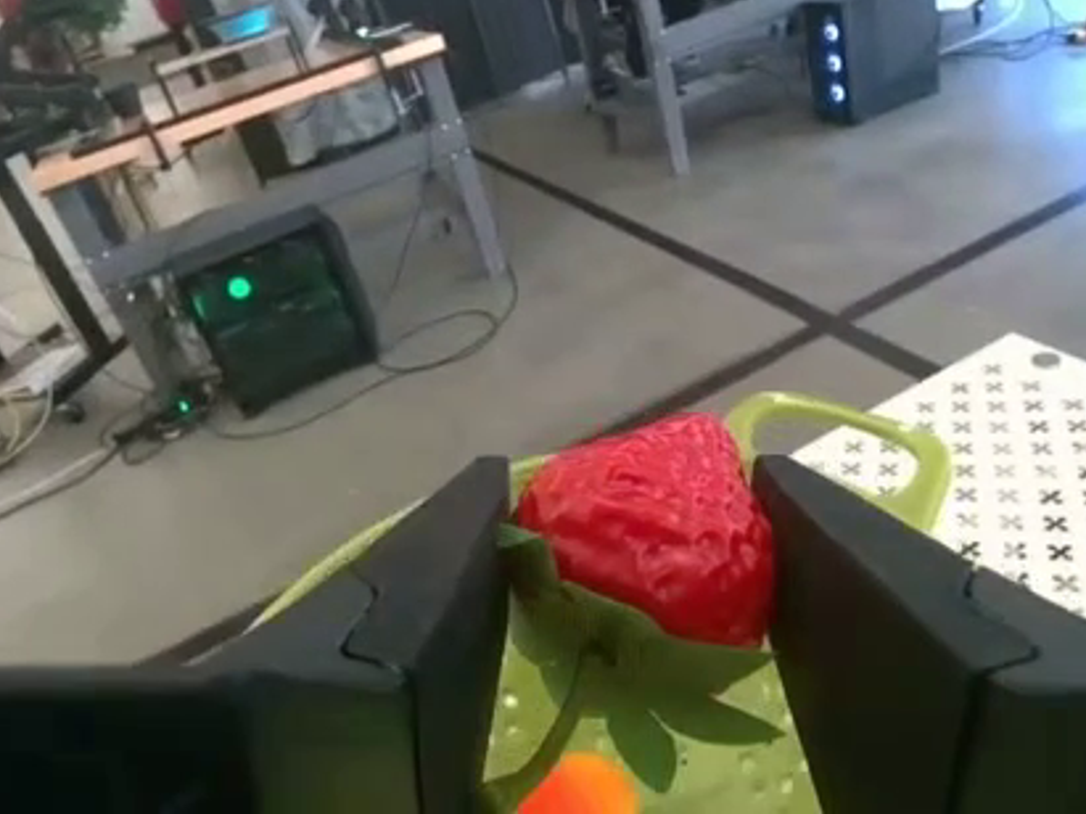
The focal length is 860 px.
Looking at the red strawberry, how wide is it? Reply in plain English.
Around 0.023 m, I'd say.
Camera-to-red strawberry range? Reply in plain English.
Maybe 0.093 m.
